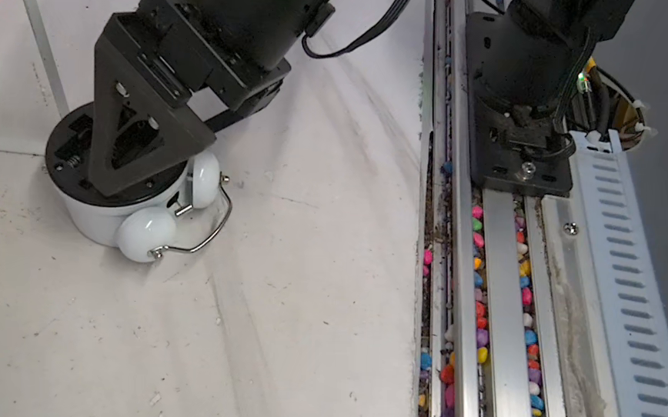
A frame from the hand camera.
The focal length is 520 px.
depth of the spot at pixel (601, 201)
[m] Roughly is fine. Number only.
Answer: 0.42
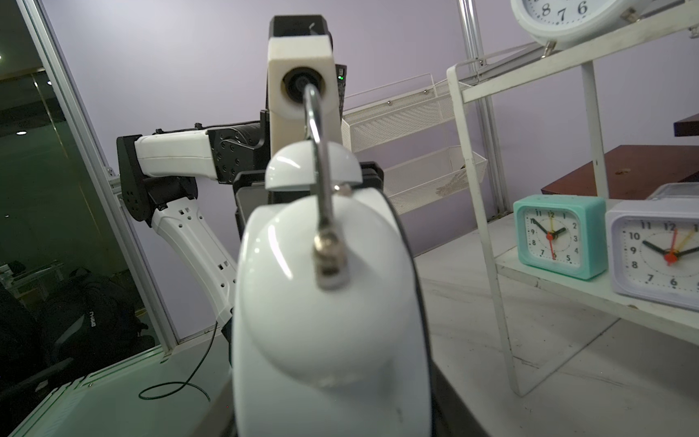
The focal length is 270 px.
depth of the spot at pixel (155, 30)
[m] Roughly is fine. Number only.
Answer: 0.56
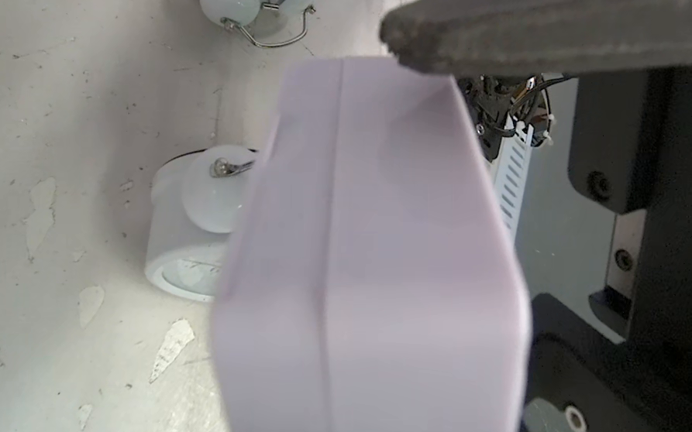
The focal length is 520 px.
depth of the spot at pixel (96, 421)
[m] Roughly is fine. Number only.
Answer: 0.27
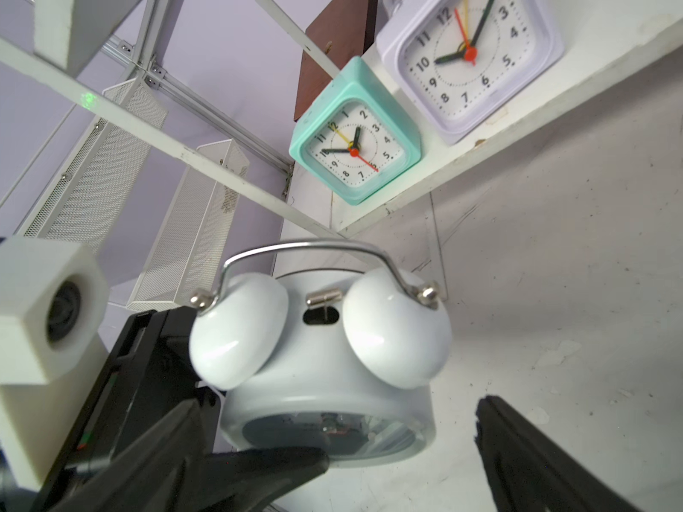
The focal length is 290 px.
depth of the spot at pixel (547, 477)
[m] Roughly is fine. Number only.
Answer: 0.07
